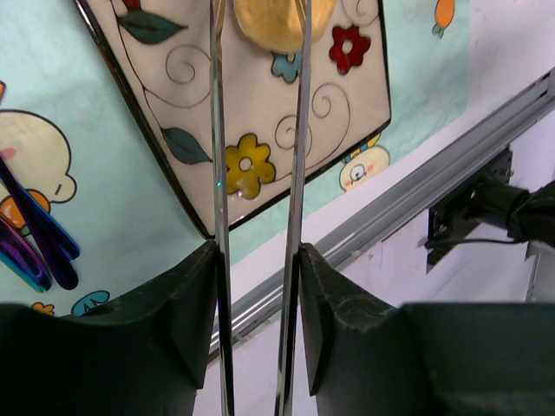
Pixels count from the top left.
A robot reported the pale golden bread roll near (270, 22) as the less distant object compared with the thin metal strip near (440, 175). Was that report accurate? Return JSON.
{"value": "yes"}

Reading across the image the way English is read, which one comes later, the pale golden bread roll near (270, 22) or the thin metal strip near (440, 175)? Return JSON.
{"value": "the thin metal strip"}

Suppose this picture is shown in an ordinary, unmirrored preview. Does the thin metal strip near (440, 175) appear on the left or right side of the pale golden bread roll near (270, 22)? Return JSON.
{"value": "right"}

